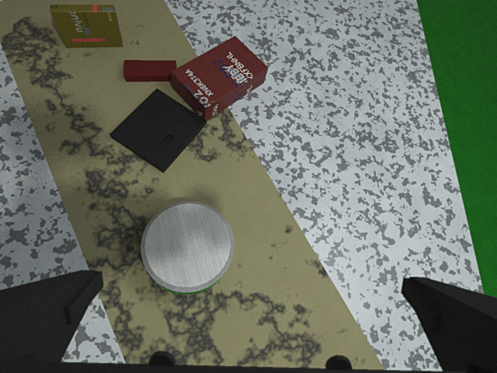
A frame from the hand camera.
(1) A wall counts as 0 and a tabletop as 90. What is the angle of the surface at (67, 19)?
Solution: Around 0 deg.
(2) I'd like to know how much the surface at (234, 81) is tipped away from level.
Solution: Around 1 deg.
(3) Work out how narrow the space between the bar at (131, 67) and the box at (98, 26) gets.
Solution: Around 0.03 meters.
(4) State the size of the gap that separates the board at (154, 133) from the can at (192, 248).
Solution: Around 0.05 meters.
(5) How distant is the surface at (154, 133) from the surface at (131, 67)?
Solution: Around 0.09 meters.
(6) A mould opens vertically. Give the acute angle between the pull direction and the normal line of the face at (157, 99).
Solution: Around 0 deg.
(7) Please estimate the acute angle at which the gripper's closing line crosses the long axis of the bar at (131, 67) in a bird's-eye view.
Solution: Around 10 deg.
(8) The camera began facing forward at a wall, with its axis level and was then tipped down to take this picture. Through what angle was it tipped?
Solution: Around 66 deg.
